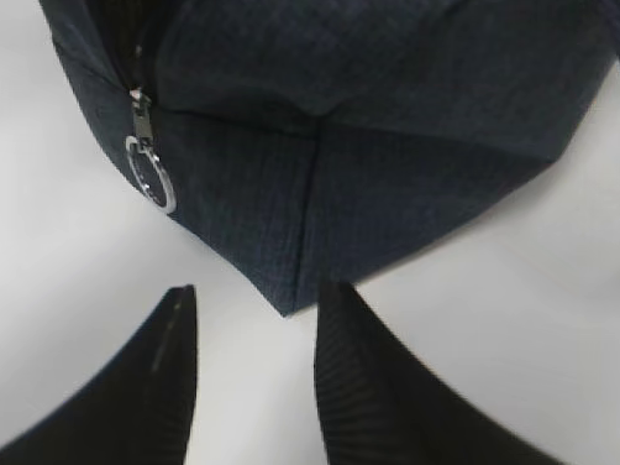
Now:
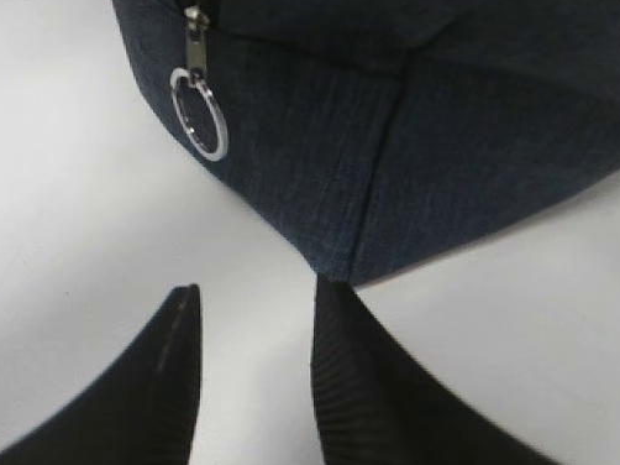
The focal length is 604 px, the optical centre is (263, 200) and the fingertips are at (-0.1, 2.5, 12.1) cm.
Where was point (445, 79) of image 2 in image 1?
[350, 137]
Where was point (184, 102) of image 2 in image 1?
[138, 162]
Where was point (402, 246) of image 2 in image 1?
[337, 271]
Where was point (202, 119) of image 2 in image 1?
[153, 178]
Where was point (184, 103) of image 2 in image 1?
[138, 163]
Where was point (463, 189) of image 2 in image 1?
[383, 220]
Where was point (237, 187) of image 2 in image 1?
[192, 230]
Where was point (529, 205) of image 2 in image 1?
[440, 228]
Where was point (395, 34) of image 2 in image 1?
[304, 105]
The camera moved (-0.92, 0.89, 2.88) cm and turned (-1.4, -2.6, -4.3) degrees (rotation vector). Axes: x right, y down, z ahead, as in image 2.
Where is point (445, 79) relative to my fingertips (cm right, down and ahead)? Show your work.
In image 1: (350, 137)
Lens distortion: small
Without the rotation = (350, 137) rotated by (1.4, 2.6, 4.3) degrees = (384, 129)
Parallax in x = 384 − 445 = -61 px
Pixels from centre = 384 − 263 = 121 px
Depth = (focal length × move right − pixels from centre × move ahead) ÷ parallax = (604 × (-0.92) − 121 × 2.88) ÷ (-61) = (-555.68 − 348.48) ÷ (-61) = -904.16 ÷ (-61) = 14.8 cm
Right of the camera = (x − centre x) × depth ÷ focal length = (445 − 263) × 14.8 ÷ 604 = 4.5 cm
Down from the camera = (y − centre y) × depth ÷ focal length = (79 − 200) × 14.8 ÷ 604 = -3.0 cm
Offset = (right, down, depth) − fingertips = (4.5, -3.0, 14.8) − (-0.1, 2.5, 12.1) = (4.6, -5.5, 2.7) cm
Would the fingertips close on that exact spot? no
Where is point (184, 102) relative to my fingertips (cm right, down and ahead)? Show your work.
In image 1: (138, 162)
Lens distortion: small
Without the rotation = (138, 162) rotated by (1.4, 2.6, 4.3) degrees = (170, 139)
Parallax in y = 139 − 102 = 37 px
Pixels from centre = 139 − 200 = -61 px
Depth = (focal length × move down − pixels from centre × move ahead) ÷ parallax = (604 × 0.89 − (-61) × 2.88) ÷ 37 = (537.56 − (-175.68)) ÷ 37 = 713.24 ÷ 37 = 19.3 cm
Right of the camera = (x − centre x) × depth ÷ focal length = (184 − 263) × 19.3 ÷ 604 = -2.5 cm
Down from the camera = (y − centre y) × depth ÷ focal length = (102 − 200) × 19.3 ÷ 604 = -3.1 cm
Offset = (right, down, depth) − fingertips = (-2.5, -3.1, 19.3) − (-0.1, 2.5, 12.1) = (-2.4, -5.6, 7.2) cm
Would the fingertips close on that exact spot? no
